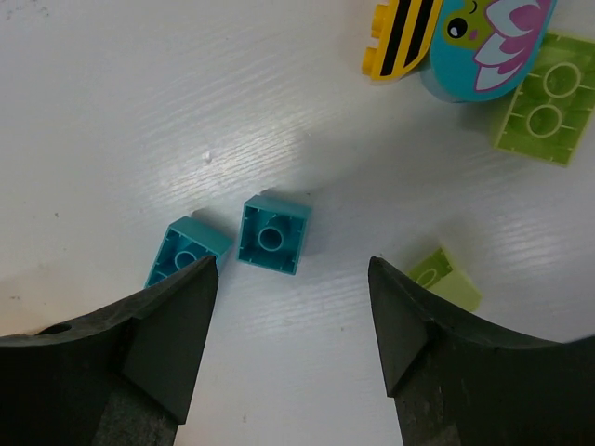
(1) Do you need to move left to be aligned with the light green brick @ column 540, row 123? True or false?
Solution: False
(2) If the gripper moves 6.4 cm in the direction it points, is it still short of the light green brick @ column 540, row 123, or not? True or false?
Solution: False
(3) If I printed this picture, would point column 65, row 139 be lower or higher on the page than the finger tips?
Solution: Higher
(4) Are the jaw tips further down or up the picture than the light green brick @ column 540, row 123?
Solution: Down
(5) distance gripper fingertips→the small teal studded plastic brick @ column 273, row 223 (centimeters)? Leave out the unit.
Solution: 3.7
